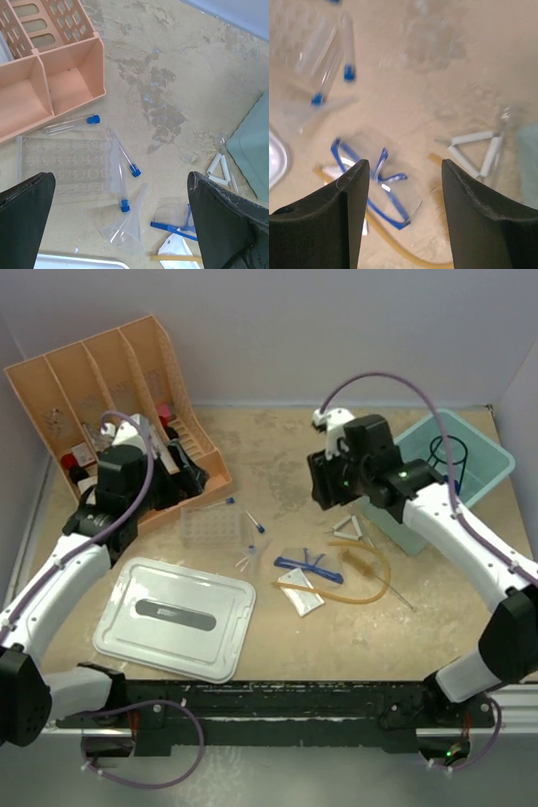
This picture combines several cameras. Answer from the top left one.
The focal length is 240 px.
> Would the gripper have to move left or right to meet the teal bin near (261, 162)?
Right
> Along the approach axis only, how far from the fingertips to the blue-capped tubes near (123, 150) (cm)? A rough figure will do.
About 16 cm
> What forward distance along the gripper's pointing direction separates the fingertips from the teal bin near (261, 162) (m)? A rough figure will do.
About 0.19 m
